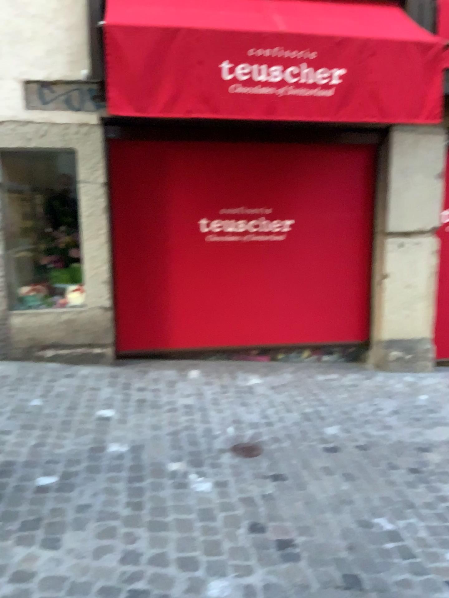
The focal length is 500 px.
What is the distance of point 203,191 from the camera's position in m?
4.36

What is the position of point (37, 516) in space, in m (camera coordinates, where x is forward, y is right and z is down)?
(2.18, -0.81, 0.97)

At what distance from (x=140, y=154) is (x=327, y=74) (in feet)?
5.39

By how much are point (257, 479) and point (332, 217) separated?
2.70m

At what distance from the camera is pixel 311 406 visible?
146 inches

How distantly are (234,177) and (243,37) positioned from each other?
124 cm

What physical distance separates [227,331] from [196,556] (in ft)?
8.74

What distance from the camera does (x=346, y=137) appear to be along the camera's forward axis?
4453 mm

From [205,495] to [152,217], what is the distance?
2538 mm

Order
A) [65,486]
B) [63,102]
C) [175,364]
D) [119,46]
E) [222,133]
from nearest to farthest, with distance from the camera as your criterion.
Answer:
[65,486], [119,46], [63,102], [222,133], [175,364]

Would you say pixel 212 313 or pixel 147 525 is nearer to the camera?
pixel 147 525

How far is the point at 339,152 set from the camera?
450 centimetres

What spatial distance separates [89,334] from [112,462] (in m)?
1.70

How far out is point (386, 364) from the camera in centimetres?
468

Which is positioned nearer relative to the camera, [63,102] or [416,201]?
[63,102]

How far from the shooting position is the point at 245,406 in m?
3.62

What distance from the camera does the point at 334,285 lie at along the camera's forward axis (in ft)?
15.4

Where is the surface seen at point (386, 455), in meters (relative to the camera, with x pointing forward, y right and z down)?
(3.01, 0.97, 0.98)

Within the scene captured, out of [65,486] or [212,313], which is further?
[212,313]

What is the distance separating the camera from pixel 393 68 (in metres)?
3.50

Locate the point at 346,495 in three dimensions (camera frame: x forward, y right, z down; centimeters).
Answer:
(255, 62, 103)

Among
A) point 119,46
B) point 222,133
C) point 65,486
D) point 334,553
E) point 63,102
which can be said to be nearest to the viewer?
point 334,553

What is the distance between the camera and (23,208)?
14.7ft
